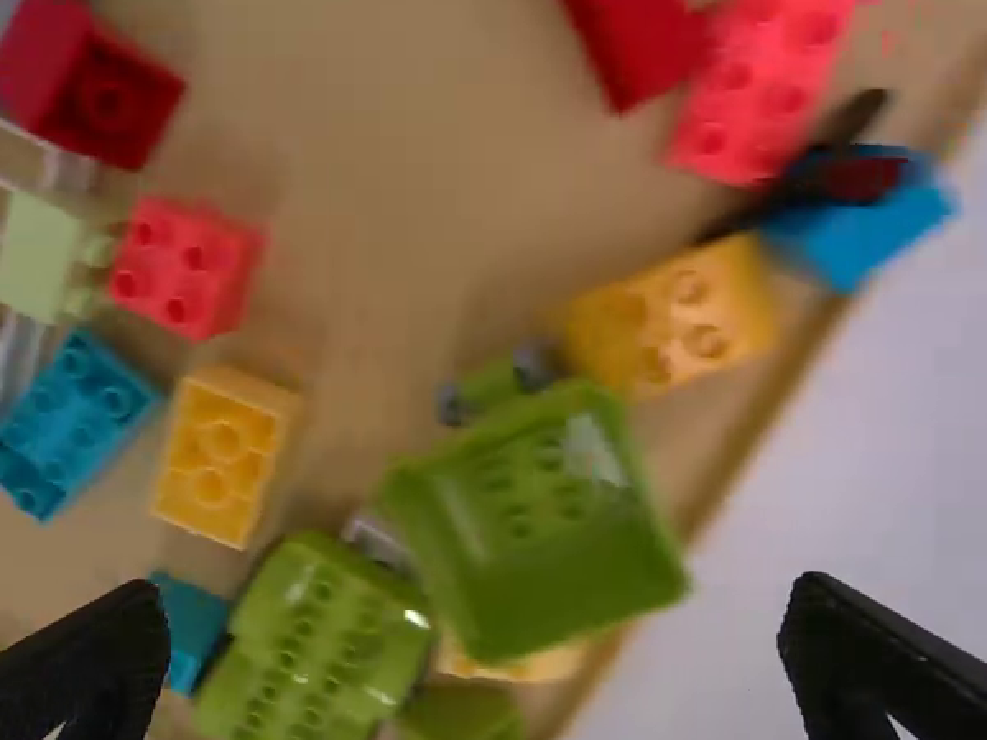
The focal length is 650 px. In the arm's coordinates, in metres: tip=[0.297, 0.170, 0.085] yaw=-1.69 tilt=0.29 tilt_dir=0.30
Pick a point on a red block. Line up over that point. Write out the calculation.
Red block: pixel (74, 84)
Spot straight below the gripper: (512, 451)
Offset right in the image ≈ -0.115 m
Offset up in the image ≈ 0.097 m
Image right, in the arm's axes = (cos(yaw), sin(yaw)) = (cos(-1.69), sin(-1.69)) = (-0.119, -0.993)
Image up, in the arm's axes = (-sin(yaw), cos(yaw)) = (0.993, -0.119)
Move = offset right × image right + offset up × image up = -0.115 × (-0.119, -0.993) + 0.097 × (0.993, -0.119) = (0.110, 0.103) m
Goal = tip + move = (0.297, 0.170) + (0.110, 0.103) = (0.407, 0.273) m
Distance to move = √(0.110² + 0.103²) = 0.151 m
Lined up before the move (within 0.02 m)? 0.151 ≥ 0.02, so no
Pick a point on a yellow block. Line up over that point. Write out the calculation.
Yellow block: pixel (232, 418)
Spot straight below the gripper: (512, 451)
Offset right in the image ≈ -0.084 m
Offset up in the image ≈ 0.005 m
Image right, in the arm's axes = (cos(yaw), sin(yaw)) = (cos(-1.69), sin(-1.69)) = (-0.119, -0.993)
Image up, in the arm's axes = (-sin(yaw), cos(yaw)) = (0.993, -0.119)
Move = offset right × image right + offset up × image up = -0.084 × (-0.119, -0.993) + 0.005 × (0.993, -0.119) = (0.015, 0.083) m
Goal = tip + move = (0.297, 0.170) + (0.015, 0.083) = (0.312, 0.253) m
Distance to move = √(0.015² + 0.083²) = 0.084 m
Lined up before the move (within 0.02 m)? 0.084 ≥ 0.02, so no
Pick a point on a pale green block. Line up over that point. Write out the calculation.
Pale green block: pixel (56, 240)
Spot straight below the gripper: (512, 451)
Offset right in the image ≈ -0.124 m
Offset up in the image ≈ 0.057 m
Image right, in the arm's axes = (cos(yaw), sin(yaw)) = (cos(-1.69), sin(-1.69)) = (-0.119, -0.993)
Image up, in the arm's axes = (-sin(yaw), cos(yaw)) = (0.993, -0.119)
Move = offset right × image right + offset up × image up = -0.124 × (-0.119, -0.993) + 0.057 × (0.993, -0.119) = (0.071, 0.116) m
Goal = tip + move = (0.297, 0.170) + (0.071, 0.116) = (0.368, 0.286) m
Distance to move = √(0.071² + 0.116²) = 0.136 m
Lined up before the move (within 0.02 m)? 0.136 ≥ 0.02, so no
